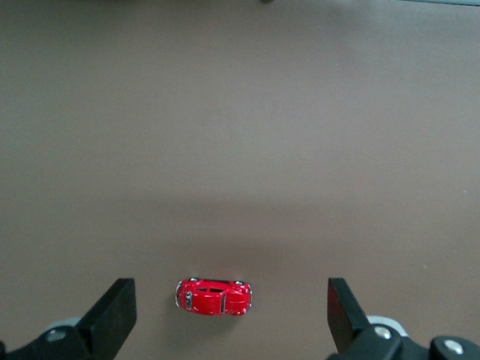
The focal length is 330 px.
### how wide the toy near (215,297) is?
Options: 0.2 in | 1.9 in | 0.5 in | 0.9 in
1.9 in

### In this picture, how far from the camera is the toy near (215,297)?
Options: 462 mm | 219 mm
462 mm

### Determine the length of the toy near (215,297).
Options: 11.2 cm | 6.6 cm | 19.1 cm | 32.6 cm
11.2 cm

